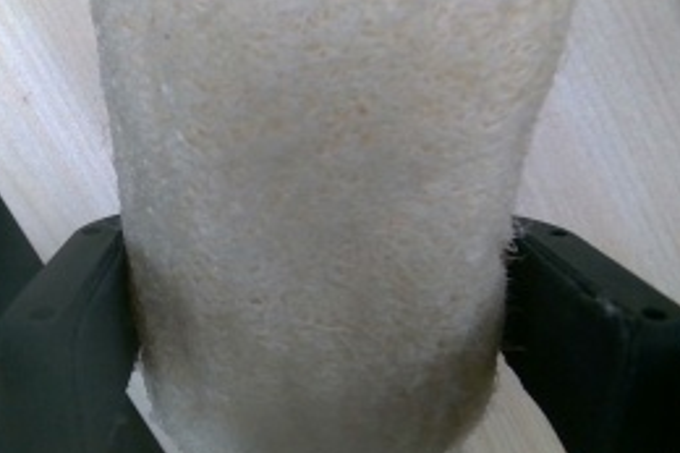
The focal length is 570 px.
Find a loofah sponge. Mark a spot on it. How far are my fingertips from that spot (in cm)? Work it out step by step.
Where the fingertips would meet: at (310, 250), depth: about 11.2 cm
Loofah sponge: at (328, 189), depth: about 6.4 cm
Ahead = object depth - fingertip depth = 6.4 - 11.2 = -4.8 cm
Right of the fingertips: about -0.2 cm
Down from the fingertips: about -1.0 cm
Total distance = sqrt(ahead^2 + right^2 + down^2) = sqrt((-4.8)^2 + (-0.2)^2 + (-1.0)^2) = 4.9 cm
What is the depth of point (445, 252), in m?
0.069
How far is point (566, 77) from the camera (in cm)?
12.8
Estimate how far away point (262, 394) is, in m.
0.077
